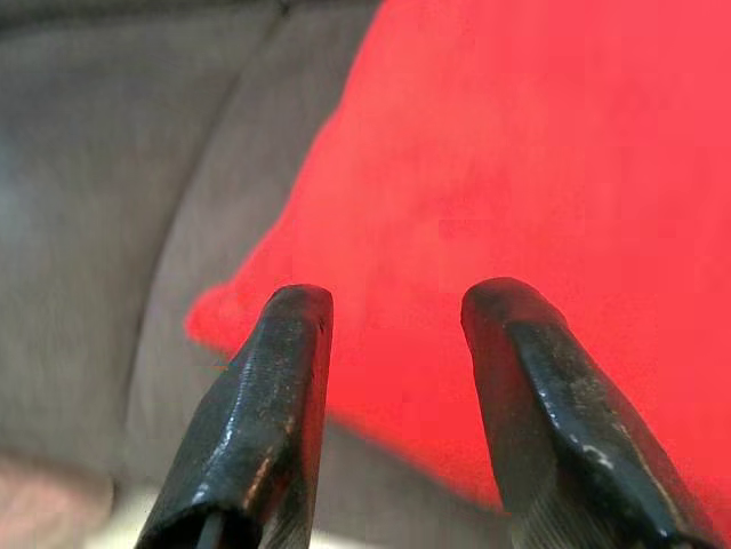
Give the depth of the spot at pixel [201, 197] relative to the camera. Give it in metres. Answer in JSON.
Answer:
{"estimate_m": 0.396}
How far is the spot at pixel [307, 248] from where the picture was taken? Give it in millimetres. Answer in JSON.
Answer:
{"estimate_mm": 230}
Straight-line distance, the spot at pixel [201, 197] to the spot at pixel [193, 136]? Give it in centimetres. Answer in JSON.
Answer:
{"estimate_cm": 7.9}
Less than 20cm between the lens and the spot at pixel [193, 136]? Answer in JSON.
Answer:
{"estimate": false}
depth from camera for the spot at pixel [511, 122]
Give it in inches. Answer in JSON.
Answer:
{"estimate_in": 8.5}
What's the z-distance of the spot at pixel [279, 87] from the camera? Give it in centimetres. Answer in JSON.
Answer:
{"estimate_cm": 44.2}
